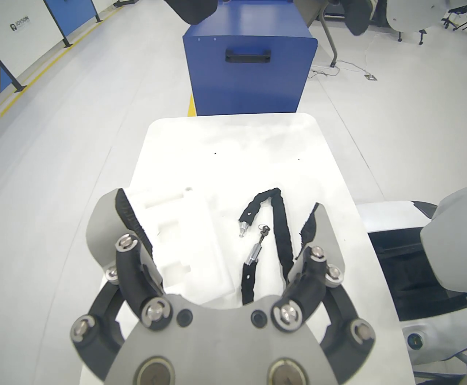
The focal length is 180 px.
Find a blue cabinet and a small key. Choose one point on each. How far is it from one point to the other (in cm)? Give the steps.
Blue cabinet: at (250, 70), depth: about 56.0 cm
Small key: at (264, 231), depth: about 39.3 cm
Difference in the image plane: about 49.5 cm
Depth difference = 56.0 - 39.3 = 16.7 cm
Straight-line distance = sqrt(difference in the image plane^2 + depth difference^2) = sqrt(49.5^2 + 16.7^2) = 52.2 cm
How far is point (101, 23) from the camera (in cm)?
344.7
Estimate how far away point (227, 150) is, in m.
0.546
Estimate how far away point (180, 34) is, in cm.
266.9
